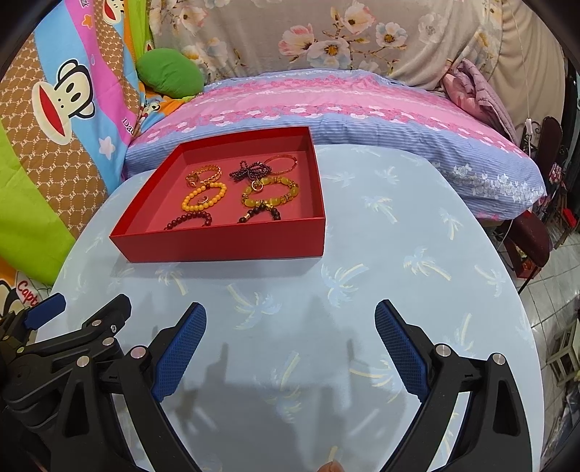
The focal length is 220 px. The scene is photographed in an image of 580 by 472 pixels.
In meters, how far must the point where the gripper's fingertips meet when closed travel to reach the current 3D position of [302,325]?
0.06

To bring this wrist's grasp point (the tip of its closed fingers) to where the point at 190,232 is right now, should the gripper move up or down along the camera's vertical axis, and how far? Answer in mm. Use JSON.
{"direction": "up", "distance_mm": 48}

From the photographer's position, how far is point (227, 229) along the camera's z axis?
18.9cm

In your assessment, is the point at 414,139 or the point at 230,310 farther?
the point at 414,139

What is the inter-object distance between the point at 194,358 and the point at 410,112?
2.294ft

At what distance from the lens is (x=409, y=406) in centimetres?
12.0

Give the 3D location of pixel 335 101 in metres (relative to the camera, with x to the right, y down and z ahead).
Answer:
(0.123, -0.394, 0.522)

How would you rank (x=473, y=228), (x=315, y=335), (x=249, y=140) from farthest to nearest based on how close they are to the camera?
(x=249, y=140) → (x=473, y=228) → (x=315, y=335)

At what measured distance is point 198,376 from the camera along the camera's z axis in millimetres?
149

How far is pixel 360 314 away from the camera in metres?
0.18

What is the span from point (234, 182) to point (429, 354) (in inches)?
12.73

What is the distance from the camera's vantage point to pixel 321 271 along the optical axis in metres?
0.21

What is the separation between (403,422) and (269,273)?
179 mm

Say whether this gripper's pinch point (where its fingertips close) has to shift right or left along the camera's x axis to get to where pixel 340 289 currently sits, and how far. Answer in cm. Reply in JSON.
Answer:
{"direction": "right", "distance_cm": 4.3}

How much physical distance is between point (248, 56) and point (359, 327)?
1238mm

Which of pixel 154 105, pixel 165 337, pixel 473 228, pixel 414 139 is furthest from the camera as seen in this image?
pixel 154 105

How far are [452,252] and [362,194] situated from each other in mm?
138

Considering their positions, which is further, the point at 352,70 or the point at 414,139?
the point at 352,70

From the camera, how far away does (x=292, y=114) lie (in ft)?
1.45

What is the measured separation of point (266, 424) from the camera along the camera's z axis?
124mm

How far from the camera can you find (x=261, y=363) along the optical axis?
15.7 cm

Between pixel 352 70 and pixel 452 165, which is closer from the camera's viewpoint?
pixel 452 165

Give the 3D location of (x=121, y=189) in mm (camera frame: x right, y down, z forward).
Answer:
(-367, -119, 376)

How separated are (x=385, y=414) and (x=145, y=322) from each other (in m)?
0.23

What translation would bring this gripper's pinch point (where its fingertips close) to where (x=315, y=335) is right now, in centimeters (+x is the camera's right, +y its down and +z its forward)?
(1.9, 3.7, 4.1)

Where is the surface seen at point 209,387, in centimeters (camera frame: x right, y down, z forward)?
(-6.5, 11.3, 14.4)

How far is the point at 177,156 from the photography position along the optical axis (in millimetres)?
347
